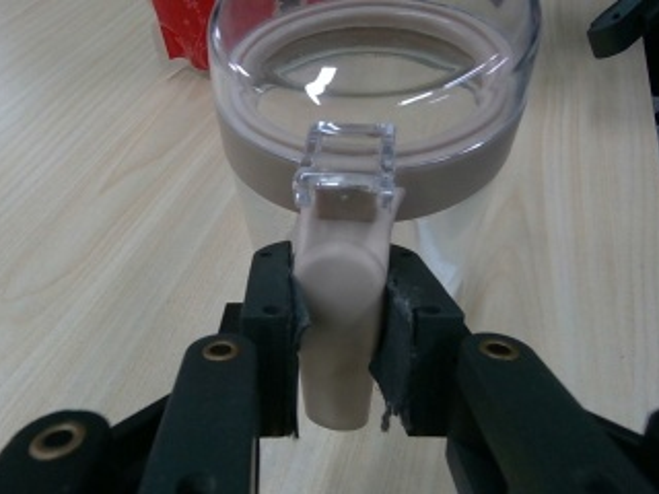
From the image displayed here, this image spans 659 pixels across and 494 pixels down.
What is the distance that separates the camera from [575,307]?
0.178 meters

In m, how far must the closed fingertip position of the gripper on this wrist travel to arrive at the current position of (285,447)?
0.070

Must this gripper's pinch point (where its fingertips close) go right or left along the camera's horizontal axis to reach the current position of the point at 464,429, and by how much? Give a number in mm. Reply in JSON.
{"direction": "right", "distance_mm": 20}

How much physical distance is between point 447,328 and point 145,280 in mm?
152

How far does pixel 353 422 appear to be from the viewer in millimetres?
101

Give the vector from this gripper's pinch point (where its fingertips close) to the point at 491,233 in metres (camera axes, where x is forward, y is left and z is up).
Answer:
(0.088, -0.069, 0.013)

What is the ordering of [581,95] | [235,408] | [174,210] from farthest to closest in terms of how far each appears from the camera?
1. [581,95]
2. [174,210]
3. [235,408]

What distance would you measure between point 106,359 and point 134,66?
22.5 centimetres

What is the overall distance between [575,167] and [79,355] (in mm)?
240

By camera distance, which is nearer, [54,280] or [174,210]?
[54,280]

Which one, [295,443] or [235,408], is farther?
[295,443]

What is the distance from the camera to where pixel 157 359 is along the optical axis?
0.548ft

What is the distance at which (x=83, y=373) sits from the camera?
16.4 cm

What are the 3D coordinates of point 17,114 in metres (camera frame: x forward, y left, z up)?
(0.273, 0.202, 0.086)

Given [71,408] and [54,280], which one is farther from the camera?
[54,280]

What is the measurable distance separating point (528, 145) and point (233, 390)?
22.4cm

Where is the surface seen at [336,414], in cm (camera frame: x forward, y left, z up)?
(9.7, -0.1, -3.6)

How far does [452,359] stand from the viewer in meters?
0.077

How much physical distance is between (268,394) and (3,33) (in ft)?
1.399

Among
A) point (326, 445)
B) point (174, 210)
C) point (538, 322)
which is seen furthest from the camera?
point (174, 210)

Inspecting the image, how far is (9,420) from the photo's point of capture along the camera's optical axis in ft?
0.500

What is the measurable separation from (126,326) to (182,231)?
5.2cm

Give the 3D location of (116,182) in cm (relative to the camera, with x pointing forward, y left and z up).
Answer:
(23.0, 11.4, 3.5)

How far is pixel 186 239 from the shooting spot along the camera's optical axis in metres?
0.204

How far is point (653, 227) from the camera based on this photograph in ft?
0.661

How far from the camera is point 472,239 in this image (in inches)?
7.84

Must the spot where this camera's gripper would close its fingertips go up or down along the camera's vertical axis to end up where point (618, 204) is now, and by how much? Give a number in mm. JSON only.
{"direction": "up", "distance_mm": 27}
